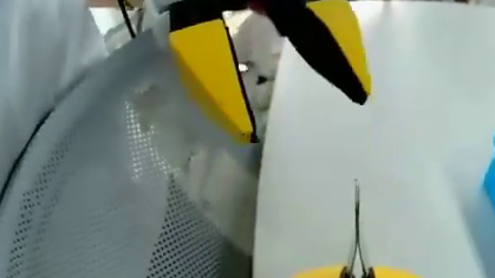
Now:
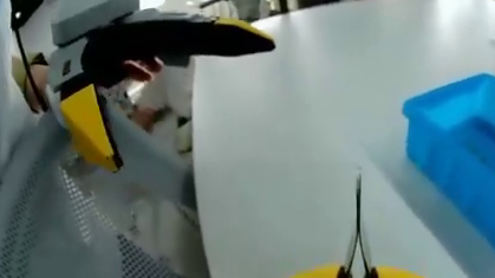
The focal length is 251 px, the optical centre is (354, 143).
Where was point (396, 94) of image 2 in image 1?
[484, 117]
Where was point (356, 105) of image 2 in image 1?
[445, 116]
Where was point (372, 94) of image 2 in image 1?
[463, 108]
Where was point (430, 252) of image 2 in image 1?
out of view
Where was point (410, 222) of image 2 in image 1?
[466, 254]
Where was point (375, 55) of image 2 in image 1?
[472, 67]
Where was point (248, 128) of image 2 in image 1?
[332, 110]
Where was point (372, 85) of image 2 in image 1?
[465, 99]
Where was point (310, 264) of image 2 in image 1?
[358, 265]
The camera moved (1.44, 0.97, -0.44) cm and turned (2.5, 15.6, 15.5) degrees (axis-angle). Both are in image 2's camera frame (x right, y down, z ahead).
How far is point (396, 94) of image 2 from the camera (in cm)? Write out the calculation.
In image 1: (484, 117)
Lens distortion: too large to triangulate
Depth ≈ 30.0 cm
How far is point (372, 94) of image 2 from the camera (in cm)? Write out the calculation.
In image 1: (463, 108)
Lens distortion: too large to triangulate
Depth ≈ 30.2 cm
